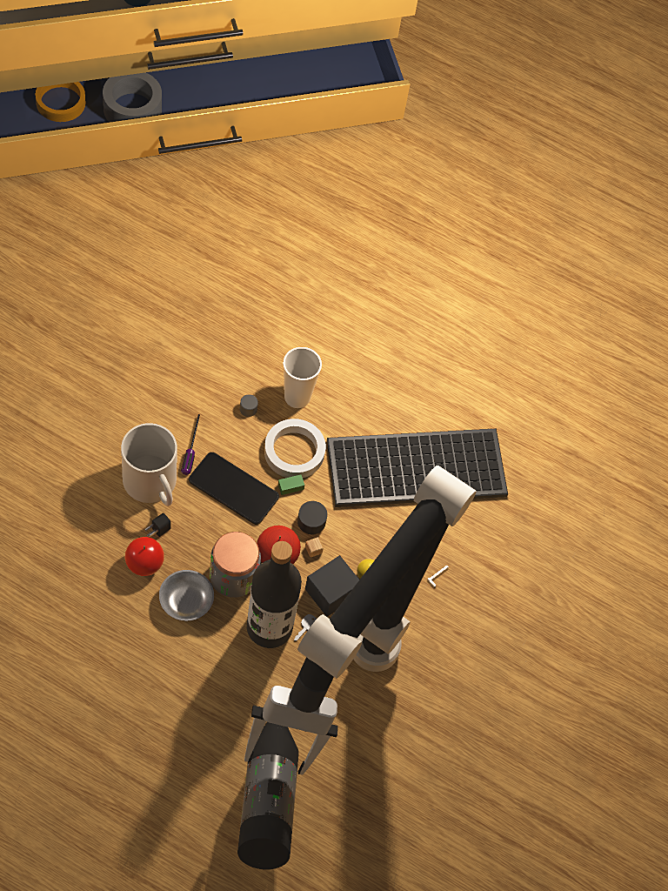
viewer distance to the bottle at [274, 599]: 8.2 feet.
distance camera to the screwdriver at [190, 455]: 9.2 feet.
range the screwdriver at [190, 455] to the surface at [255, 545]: 0.8 feet.
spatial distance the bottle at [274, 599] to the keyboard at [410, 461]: 1.5 feet.
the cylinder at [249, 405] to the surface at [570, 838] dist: 3.0 feet.
